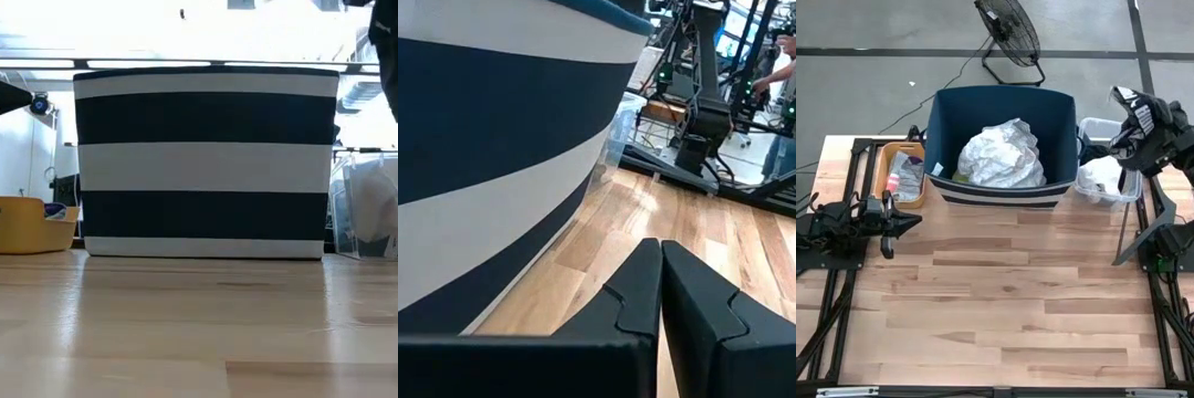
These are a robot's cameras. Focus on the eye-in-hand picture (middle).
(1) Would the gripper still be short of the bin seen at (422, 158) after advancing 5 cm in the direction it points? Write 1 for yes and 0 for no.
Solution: 1
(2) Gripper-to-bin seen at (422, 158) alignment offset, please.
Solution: 9.6 cm to the left / 1.5 cm up.
